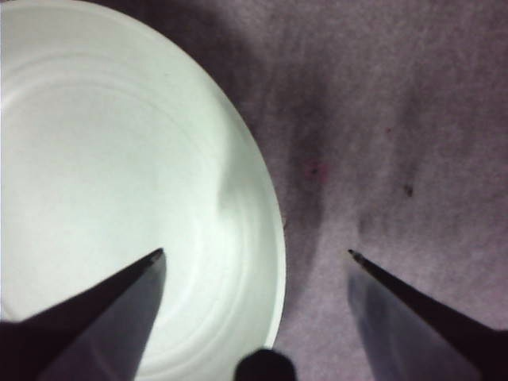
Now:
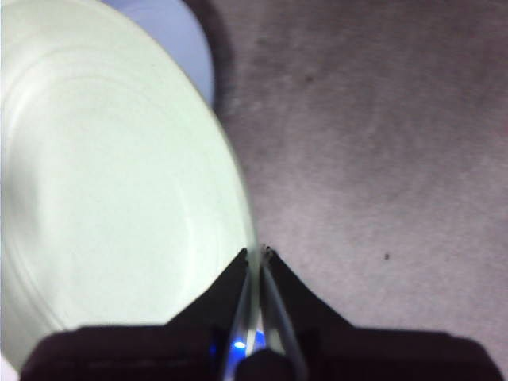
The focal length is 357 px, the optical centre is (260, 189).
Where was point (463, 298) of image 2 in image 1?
out of view
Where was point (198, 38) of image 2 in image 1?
out of view
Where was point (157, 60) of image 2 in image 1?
moved
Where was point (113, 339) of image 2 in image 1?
on the gripper
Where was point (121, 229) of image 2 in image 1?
out of view
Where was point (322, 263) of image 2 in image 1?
out of view
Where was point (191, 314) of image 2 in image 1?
on the gripper
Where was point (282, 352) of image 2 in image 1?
on the gripper
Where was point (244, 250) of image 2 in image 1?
on the gripper
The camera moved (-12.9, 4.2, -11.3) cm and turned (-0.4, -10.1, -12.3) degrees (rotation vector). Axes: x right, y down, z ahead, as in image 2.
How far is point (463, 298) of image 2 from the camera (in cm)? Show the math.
Match in image 1: out of view, so can't triangulate
Depth ≈ 28.8 cm
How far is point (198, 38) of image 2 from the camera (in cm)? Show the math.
Match in image 1: out of view, so can't triangulate
Depth ≈ 34.5 cm
